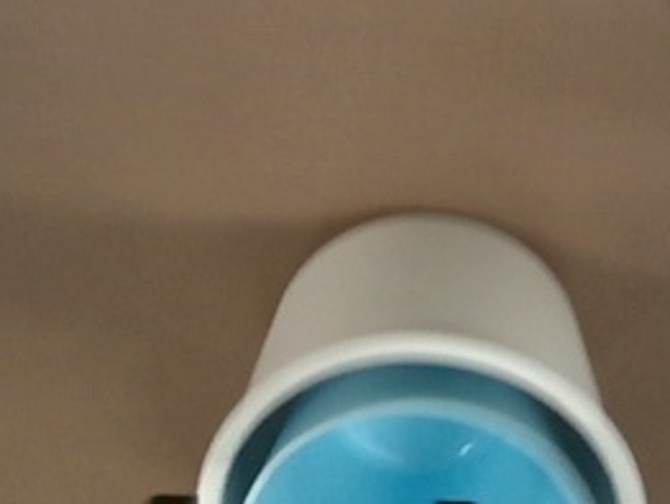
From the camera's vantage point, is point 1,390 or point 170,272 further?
point 1,390

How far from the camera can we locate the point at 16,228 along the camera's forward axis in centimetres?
28.6

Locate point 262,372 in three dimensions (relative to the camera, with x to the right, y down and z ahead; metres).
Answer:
(-0.015, 0.025, 0.213)

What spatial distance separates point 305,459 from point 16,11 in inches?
5.51

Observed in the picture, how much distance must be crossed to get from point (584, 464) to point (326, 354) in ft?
0.190

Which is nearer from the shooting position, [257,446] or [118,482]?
[257,446]

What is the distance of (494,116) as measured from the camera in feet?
0.850

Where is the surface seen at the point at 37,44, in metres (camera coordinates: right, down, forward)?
(-0.079, -0.055, 0.265)

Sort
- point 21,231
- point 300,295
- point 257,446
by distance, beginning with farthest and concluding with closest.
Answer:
point 21,231
point 300,295
point 257,446

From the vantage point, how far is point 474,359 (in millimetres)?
192

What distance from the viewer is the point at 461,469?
235 millimetres

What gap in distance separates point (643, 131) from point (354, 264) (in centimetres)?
8.5

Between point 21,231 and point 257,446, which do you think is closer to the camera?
point 257,446

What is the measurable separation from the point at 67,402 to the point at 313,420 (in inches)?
5.15

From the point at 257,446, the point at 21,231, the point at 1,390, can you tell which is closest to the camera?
the point at 257,446

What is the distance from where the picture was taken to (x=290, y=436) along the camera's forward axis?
0.205 m

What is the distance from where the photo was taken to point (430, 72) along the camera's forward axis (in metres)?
0.257

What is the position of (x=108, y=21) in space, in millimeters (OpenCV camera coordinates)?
(-59, -61, 261)

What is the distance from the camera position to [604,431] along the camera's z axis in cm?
19.5

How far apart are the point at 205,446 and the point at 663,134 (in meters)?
0.163

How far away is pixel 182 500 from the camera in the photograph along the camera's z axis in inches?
6.79

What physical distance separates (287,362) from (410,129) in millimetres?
87

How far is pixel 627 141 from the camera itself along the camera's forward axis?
0.258m
